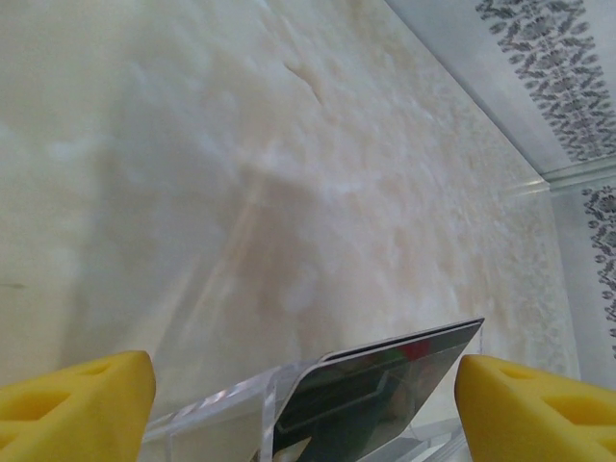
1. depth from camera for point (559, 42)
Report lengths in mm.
Roughly 377 mm.
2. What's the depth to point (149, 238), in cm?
Point (149, 238) sits about 11.8 cm away.
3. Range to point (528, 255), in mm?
The depth is 456 mm.
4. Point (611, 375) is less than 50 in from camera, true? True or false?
true
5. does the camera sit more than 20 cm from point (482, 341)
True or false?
true
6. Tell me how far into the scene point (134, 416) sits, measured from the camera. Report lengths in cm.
Maybe 8.4 cm.
